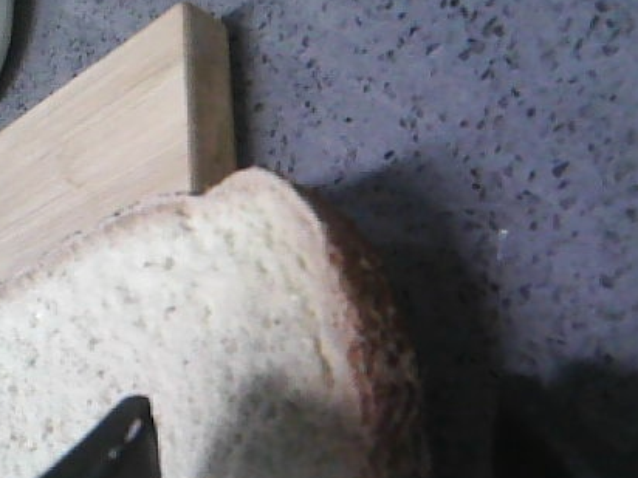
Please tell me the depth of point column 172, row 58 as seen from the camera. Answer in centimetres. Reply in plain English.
Looking through the camera, point column 172, row 58 is about 20.0cm away.
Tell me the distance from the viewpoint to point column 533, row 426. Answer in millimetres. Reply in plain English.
Point column 533, row 426 has a depth from the camera of 97mm.
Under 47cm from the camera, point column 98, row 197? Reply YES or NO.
YES
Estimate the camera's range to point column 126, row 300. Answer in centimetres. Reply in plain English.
Seen from the camera, point column 126, row 300 lies at a depth of 15.9cm.
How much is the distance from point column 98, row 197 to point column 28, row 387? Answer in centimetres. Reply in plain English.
The distance from point column 98, row 197 to point column 28, row 387 is 5.7cm.
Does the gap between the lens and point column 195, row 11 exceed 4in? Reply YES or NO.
YES
